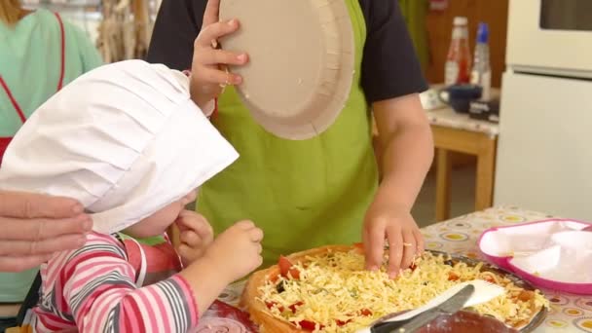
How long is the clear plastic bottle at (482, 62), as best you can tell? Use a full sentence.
Measured end to end, the clear plastic bottle at (482, 62) is approximately 0.8 ft.
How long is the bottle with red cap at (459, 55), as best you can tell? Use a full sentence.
Measured end to end, the bottle with red cap at (459, 55) is approximately 0.8 ft.
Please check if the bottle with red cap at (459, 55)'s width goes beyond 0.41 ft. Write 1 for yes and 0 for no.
0
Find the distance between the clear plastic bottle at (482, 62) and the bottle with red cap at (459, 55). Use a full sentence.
distance from the clear plastic bottle at (482, 62) to the bottle with red cap at (459, 55) is roughly 0.6 ft
